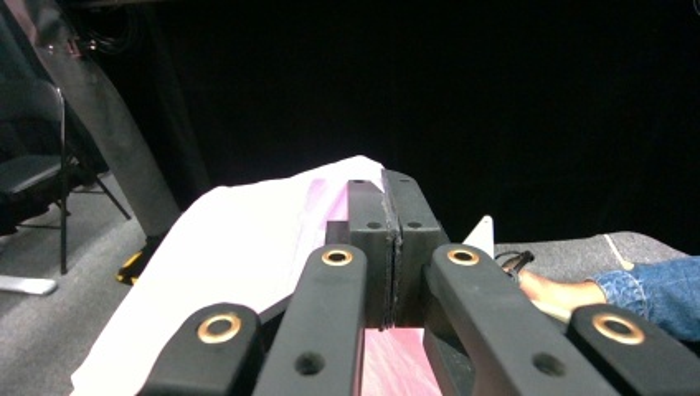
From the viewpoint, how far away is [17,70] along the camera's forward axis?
6.373 ft

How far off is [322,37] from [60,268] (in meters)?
1.624

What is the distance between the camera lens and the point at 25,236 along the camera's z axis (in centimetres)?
193.8

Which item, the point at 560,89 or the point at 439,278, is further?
the point at 560,89

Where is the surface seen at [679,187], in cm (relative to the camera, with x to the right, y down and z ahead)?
(103.7, -3.6, 112.0)

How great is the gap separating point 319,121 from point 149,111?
669 millimetres

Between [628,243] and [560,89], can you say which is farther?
[628,243]

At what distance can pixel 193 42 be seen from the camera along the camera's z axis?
113.7 cm

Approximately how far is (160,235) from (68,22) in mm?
852

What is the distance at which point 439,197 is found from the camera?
1289 mm

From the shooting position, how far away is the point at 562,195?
48.63 inches

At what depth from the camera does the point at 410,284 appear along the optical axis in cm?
8.8

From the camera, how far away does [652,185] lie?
1.181 meters

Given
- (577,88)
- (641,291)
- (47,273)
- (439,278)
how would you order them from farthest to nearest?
(47,273) > (577,88) > (641,291) > (439,278)

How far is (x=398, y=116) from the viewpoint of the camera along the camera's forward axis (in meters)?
1.151

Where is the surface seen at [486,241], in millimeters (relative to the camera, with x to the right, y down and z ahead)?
(147, 47, 387)

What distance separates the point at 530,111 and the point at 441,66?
1.018 ft
